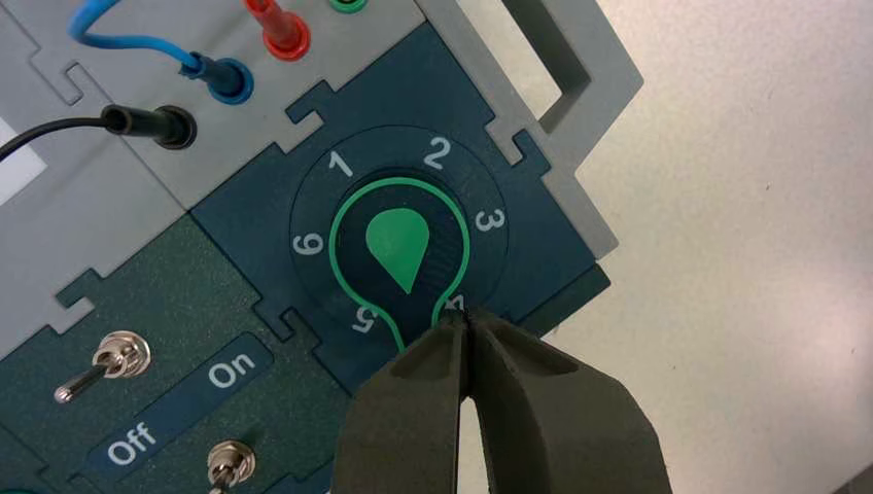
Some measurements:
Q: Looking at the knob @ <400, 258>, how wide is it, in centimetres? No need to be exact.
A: It measures about 4 cm.
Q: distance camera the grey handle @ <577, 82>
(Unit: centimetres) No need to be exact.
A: It's about 16 cm away.
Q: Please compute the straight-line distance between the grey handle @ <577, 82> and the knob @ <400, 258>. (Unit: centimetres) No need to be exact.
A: Just about 9 cm.
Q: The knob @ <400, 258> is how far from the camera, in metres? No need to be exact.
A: That's 0.13 m.
